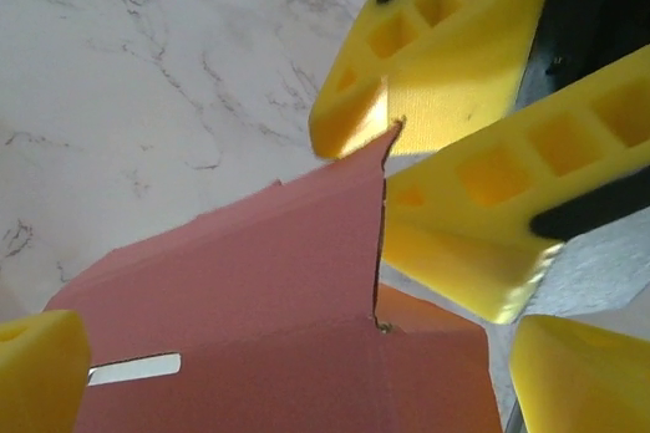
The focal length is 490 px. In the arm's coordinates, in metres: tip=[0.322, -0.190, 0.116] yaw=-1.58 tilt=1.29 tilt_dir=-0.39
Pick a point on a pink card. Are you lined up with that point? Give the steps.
Pink card: pixel (259, 363)
Where the gripper would land if lowered vertically: (27, 395)
Offset right in the picture ≈ -0.009 m, after correcting for the viewing angle (in raw pixels, the point is right of the landing spot)
Offset up in the picture ≈ -0.006 m, after correcting for the viewing angle (in raw pixels, the point is above the landing spot)
Picture right, in the arm's axes = (cos(yaw), sin(yaw)) = (cos(-1.58), sin(-1.58)) = (-0.009, -1.000)
Picture up, in the arm's axes = (-sin(yaw), cos(yaw)) = (1.000, -0.009)
Move = offset right × picture right + offset up × picture up = -0.009 × (-0.009, -1.000) + (-0.006) × (1.000, -0.009) = (-0.006, 0.009) m
Target = tip + move = (0.322, -0.190) + (-0.006, 0.009) = (0.316, -0.181) m
Length of the move = √((-0.006)² + 0.009²) = 0.011 m
Lined up (within 0.02 m)? 0.011 < 0.02, so yes
